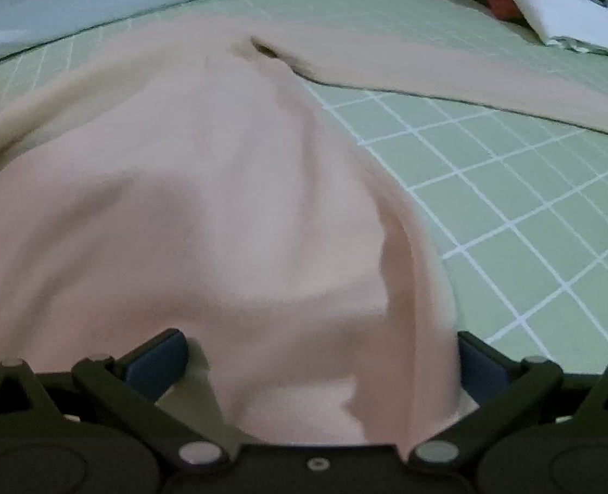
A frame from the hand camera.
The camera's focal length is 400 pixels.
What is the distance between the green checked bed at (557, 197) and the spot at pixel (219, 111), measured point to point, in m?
Around 0.223 metres, point to point.
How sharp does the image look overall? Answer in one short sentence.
The image looks somewhat soft and grainy rather than crisp.
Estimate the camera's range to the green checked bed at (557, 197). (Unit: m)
The camera is 0.218 metres from the green checked bed at (557, 197).
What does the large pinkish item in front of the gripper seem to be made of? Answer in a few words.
Soft fabric
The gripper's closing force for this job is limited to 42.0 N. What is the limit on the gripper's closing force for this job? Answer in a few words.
42.0 N
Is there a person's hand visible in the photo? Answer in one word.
No
